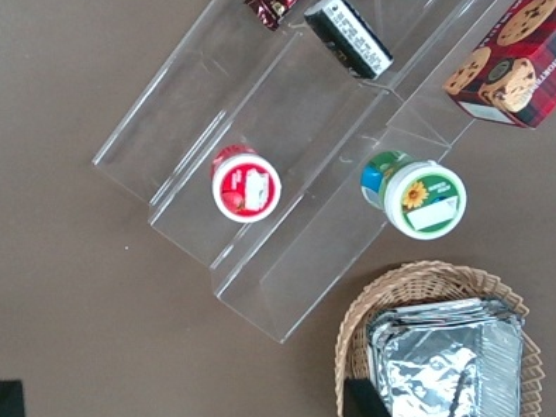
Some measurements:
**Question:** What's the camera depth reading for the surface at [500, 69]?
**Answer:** 39.3 cm

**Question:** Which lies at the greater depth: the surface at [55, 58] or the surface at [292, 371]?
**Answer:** the surface at [292, 371]

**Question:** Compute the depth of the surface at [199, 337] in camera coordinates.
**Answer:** 64.8 cm

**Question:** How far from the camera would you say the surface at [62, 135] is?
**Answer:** 56.9 cm

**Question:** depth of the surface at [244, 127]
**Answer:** 59.3 cm

